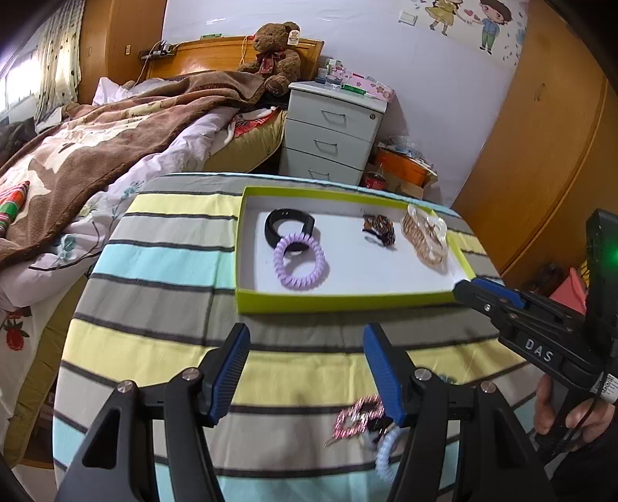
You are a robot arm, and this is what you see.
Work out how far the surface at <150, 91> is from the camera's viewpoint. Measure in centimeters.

around 77cm

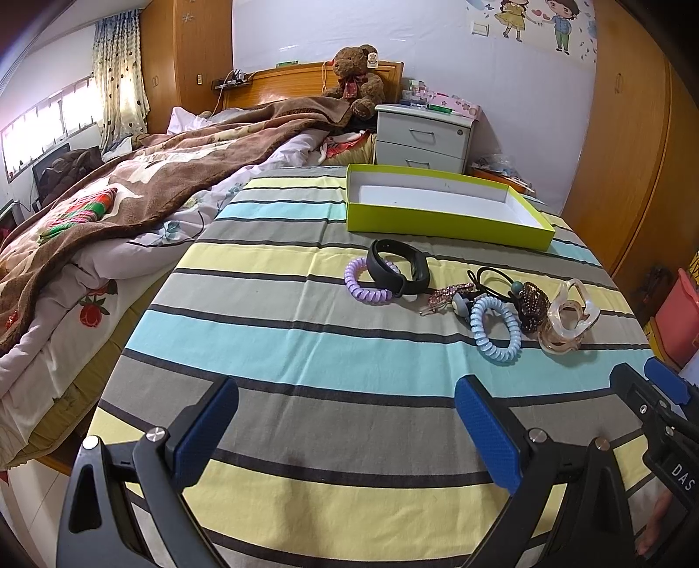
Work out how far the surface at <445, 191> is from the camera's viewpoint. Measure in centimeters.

around 39cm

